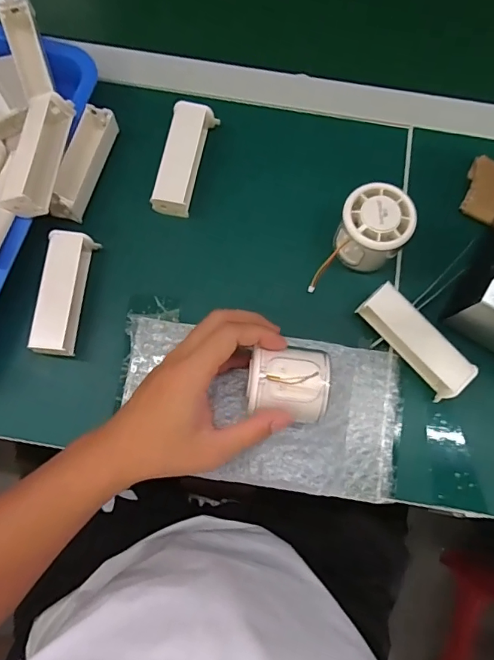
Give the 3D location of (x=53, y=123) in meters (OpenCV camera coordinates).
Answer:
(-0.169, -0.180, 0.408)

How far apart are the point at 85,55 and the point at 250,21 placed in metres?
0.270

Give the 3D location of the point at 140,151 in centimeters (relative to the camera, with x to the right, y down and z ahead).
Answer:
(-9.8, -16.5, 43.4)

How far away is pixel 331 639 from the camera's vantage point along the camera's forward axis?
331 mm

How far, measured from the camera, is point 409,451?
1.253 ft

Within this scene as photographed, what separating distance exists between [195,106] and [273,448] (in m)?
0.313

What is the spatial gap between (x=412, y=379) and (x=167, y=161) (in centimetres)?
28.9

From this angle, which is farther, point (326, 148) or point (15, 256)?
point (326, 148)

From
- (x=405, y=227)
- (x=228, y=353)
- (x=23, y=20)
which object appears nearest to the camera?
(x=228, y=353)

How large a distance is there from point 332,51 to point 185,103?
297 millimetres

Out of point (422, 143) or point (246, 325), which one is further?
point (422, 143)

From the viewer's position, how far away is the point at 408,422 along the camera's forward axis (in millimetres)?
388

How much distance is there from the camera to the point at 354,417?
0.389 m

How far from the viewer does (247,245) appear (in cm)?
44.1

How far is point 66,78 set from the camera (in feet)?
1.415

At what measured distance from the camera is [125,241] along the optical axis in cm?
42.1

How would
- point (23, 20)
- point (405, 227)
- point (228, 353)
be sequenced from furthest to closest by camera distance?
point (23, 20)
point (405, 227)
point (228, 353)

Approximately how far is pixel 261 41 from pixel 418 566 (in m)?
1.154

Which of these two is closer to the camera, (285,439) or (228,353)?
(228,353)

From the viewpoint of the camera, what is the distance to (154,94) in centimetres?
43.3

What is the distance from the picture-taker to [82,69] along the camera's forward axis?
0.432 m

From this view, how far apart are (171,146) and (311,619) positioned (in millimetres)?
405

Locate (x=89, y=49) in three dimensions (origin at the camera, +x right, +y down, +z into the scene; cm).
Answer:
(-14.9, -26.4, 44.1)
